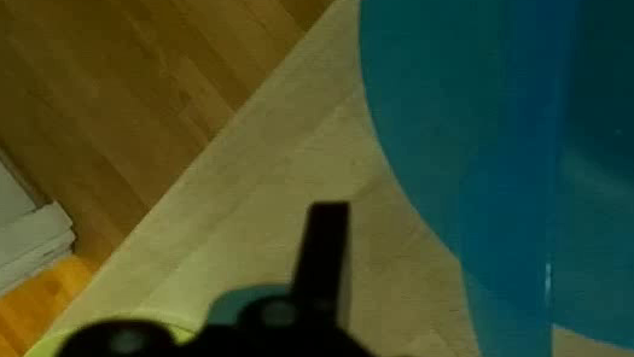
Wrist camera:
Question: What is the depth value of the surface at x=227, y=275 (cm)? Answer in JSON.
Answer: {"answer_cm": 31.6}

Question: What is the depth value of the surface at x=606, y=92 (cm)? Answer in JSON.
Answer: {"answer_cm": 21.0}

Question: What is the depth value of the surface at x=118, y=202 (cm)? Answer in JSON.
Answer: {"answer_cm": 179.4}

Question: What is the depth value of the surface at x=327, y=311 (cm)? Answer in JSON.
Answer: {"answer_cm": 12.6}

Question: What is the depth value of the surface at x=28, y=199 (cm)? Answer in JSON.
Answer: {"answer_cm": 193.3}

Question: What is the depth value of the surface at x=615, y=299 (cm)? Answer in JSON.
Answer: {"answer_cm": 19.2}

